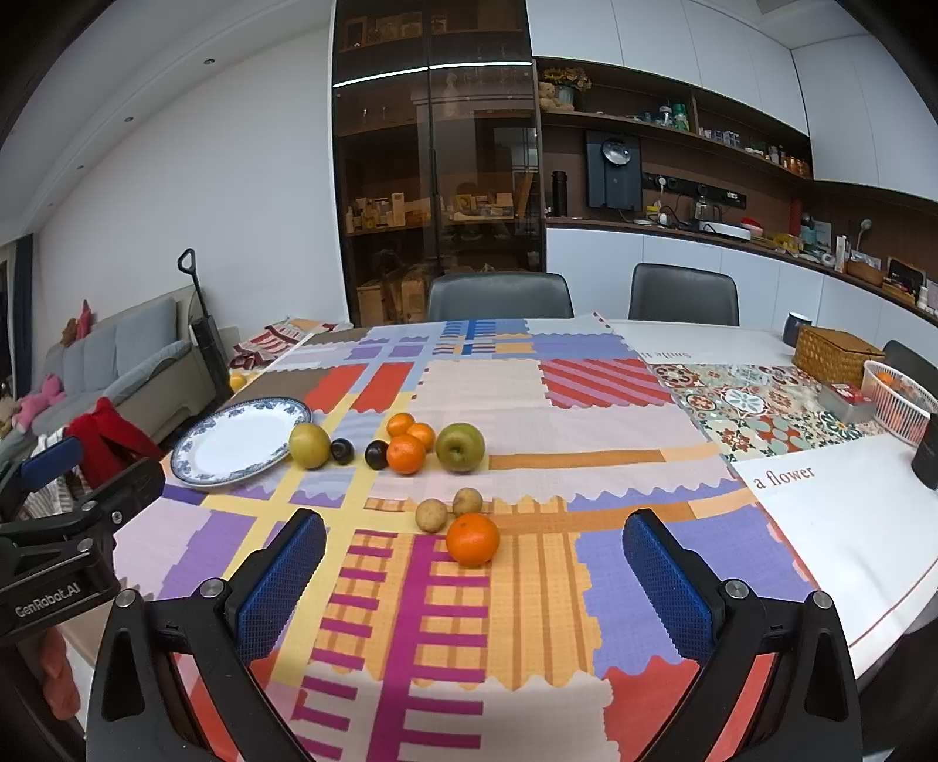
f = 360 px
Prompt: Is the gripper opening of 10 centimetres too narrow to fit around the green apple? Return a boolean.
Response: false

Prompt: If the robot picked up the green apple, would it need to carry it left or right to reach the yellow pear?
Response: left

